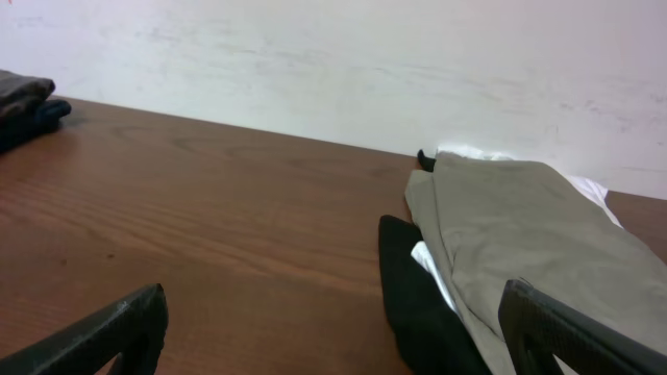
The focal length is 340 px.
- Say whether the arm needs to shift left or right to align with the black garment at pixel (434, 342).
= right
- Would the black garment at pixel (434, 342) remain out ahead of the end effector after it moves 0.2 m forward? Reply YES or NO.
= NO
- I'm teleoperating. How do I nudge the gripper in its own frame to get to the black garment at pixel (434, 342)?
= 0.085 m to the right, 0.161 m down and 0.128 m forward
